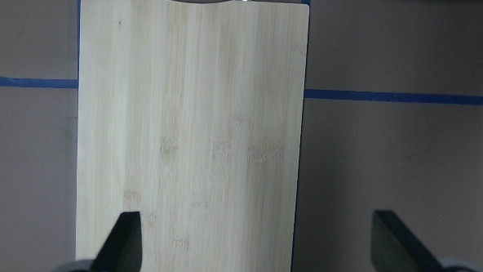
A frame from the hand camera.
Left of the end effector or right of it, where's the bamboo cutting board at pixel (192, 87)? Left
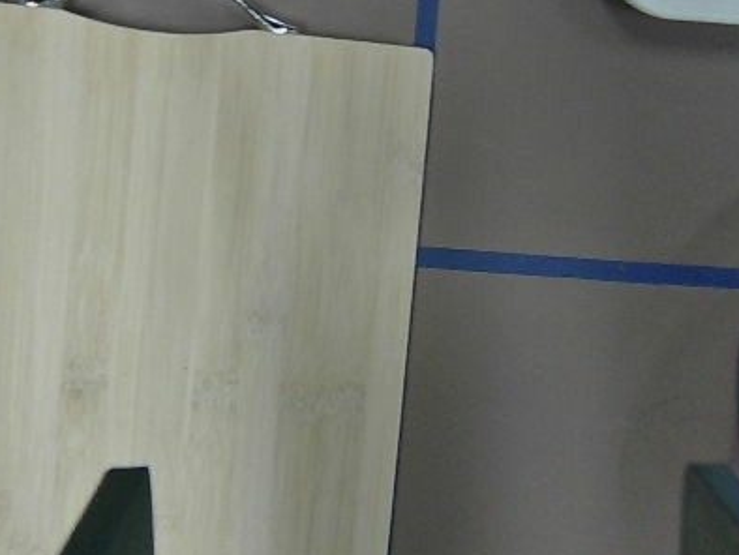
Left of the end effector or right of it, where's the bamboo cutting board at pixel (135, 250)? Left
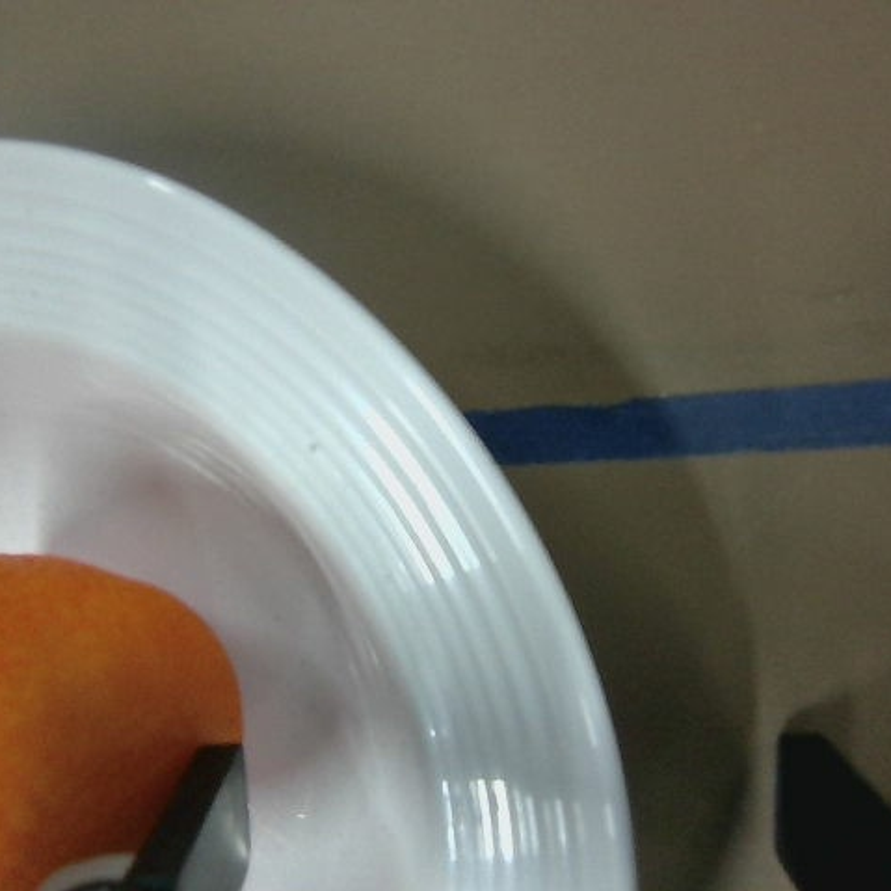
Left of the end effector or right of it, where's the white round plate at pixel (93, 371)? Left
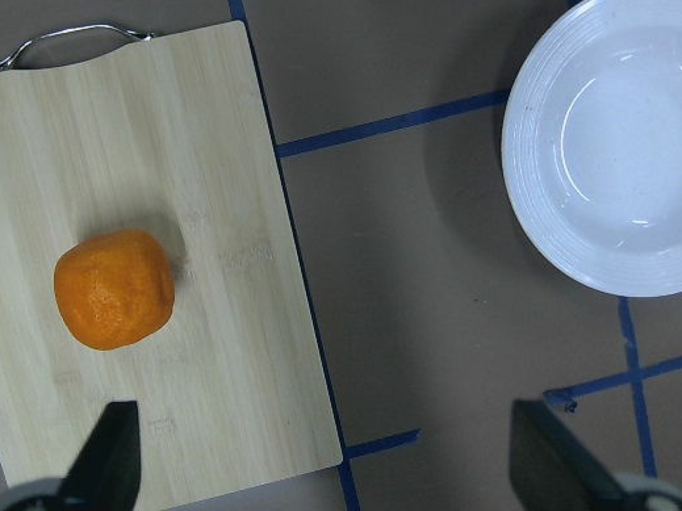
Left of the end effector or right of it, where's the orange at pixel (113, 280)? Left
